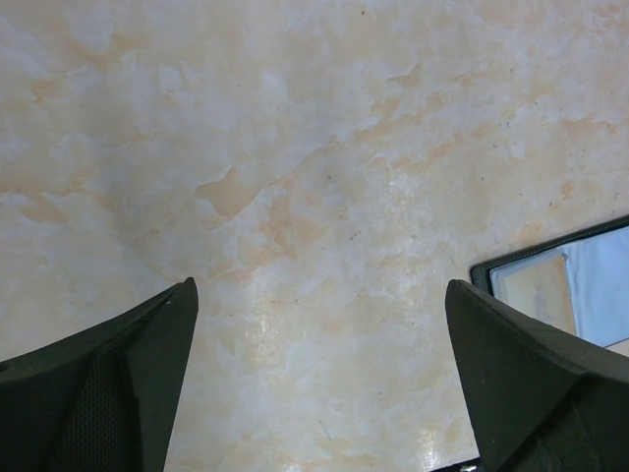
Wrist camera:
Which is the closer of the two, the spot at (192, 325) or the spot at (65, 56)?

the spot at (192, 325)

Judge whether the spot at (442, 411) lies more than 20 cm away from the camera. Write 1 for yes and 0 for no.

1

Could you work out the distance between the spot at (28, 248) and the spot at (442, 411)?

31.6 cm

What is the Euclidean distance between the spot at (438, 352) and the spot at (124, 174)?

25.8 cm

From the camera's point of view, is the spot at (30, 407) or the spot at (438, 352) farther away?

the spot at (438, 352)

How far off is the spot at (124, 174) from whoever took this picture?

26.8 cm

